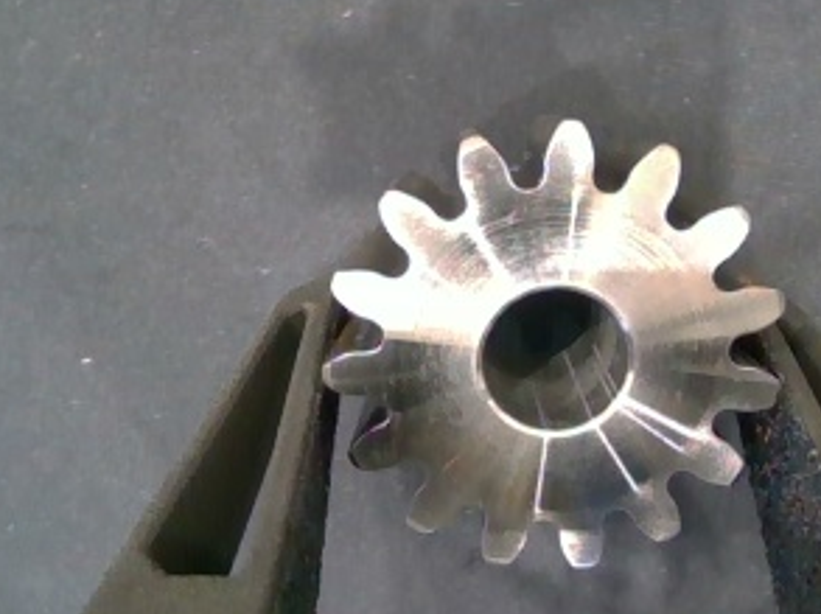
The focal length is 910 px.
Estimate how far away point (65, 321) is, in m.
0.14
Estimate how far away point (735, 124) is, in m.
0.13
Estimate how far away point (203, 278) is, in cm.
14.1
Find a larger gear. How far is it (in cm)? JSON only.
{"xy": [553, 377], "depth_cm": 11.8}
